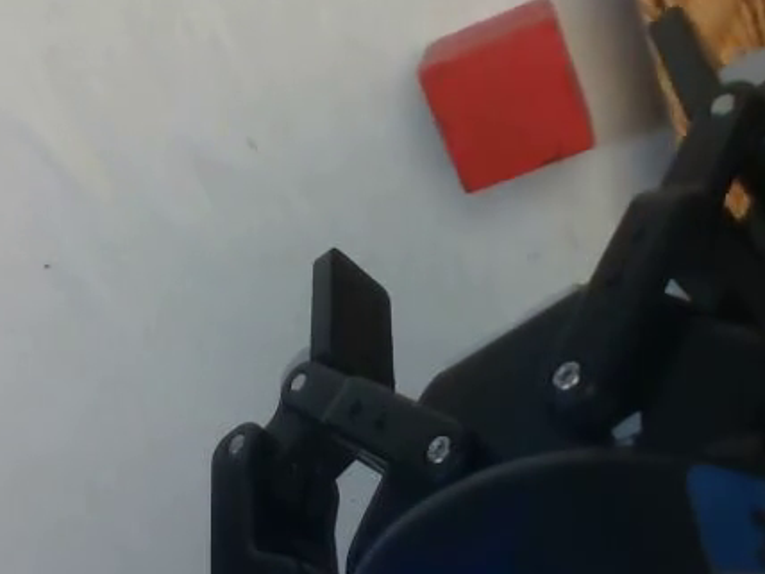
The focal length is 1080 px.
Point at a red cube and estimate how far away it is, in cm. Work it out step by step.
Location: (501, 79)
Endpoints: (479, 23), (534, 169)
Apparent size = √((534 - 479)² + (169 - 23)²) = 156 px
True size ≈ 5.7 cm
Distance from the camera = focal length × true size / apparent size = 1080 × 5.7 / 156 = 39.5 cm
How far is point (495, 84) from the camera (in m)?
0.37
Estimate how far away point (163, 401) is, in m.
0.51
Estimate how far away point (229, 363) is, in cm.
49.2
